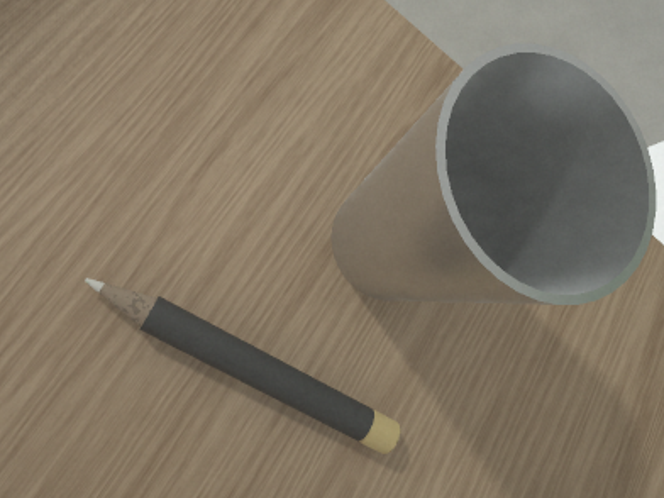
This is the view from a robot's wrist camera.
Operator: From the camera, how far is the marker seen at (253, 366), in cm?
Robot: About 23 cm.
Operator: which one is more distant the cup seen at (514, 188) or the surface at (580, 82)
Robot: The cup seen at (514, 188).
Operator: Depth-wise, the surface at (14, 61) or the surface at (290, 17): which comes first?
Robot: The surface at (14, 61) is closer to the camera.
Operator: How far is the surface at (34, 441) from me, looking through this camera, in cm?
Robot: Maybe 21 cm.
